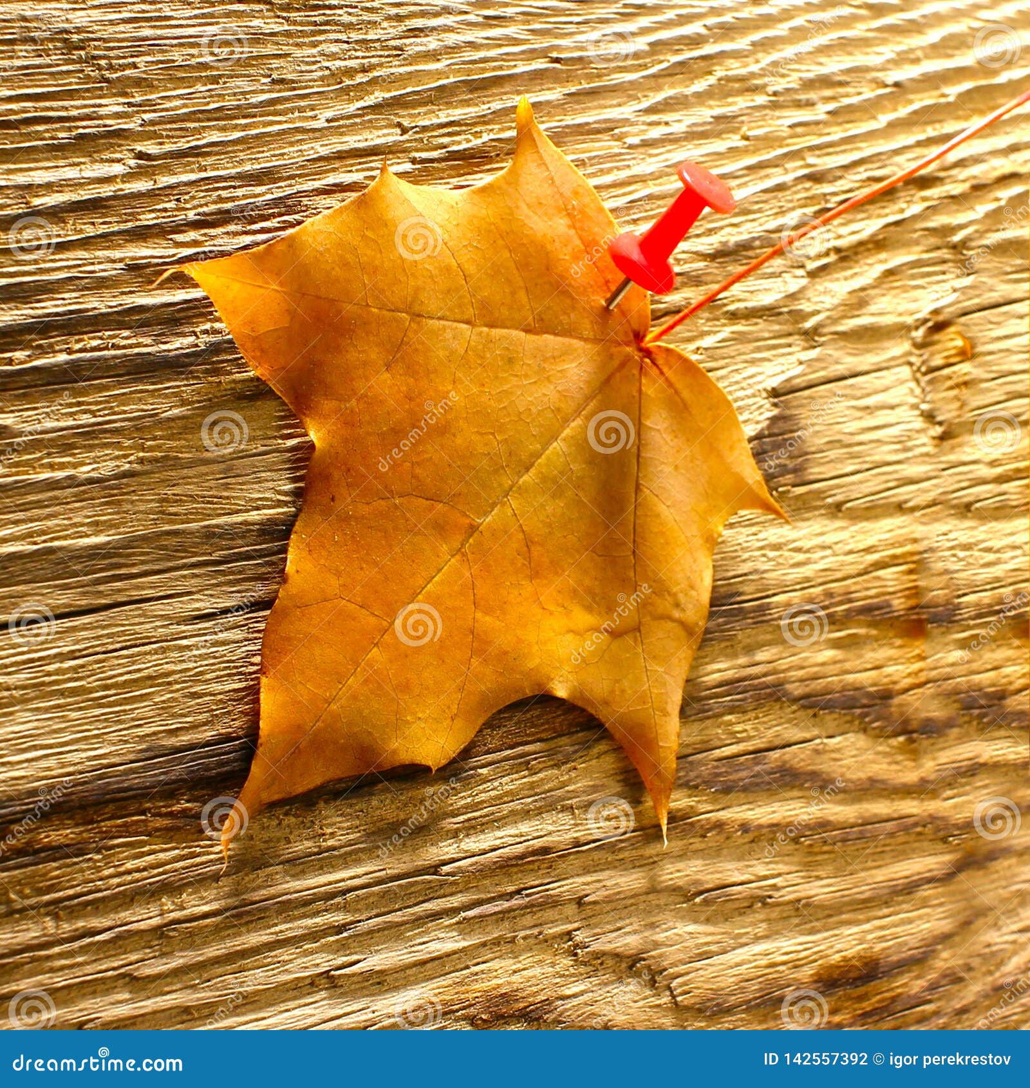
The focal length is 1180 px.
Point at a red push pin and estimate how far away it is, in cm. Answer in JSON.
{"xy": [667, 234], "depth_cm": 13.8}
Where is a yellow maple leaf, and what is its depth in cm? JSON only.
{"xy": [479, 474], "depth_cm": 14.6}
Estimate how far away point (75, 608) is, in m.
0.149
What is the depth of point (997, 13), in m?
0.172
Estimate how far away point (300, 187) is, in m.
0.154
